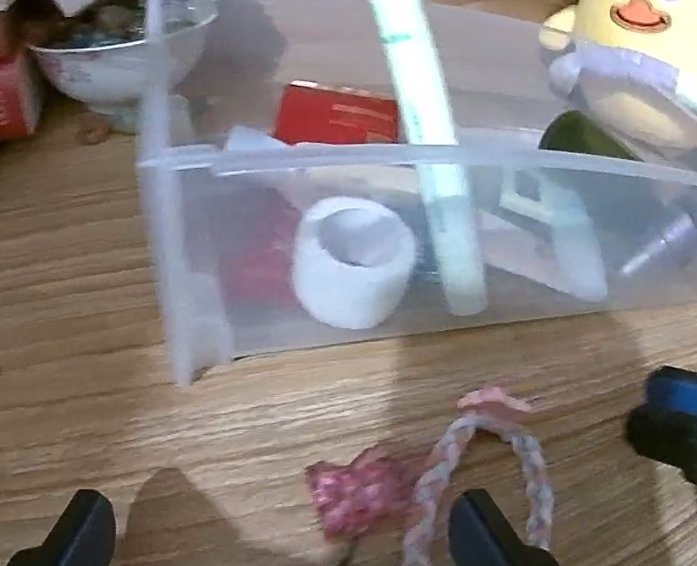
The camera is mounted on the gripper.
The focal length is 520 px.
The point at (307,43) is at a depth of 24 cm.
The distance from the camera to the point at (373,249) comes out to 14 cm.
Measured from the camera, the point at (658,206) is 16 cm away.
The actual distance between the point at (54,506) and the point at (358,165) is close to 12 cm.
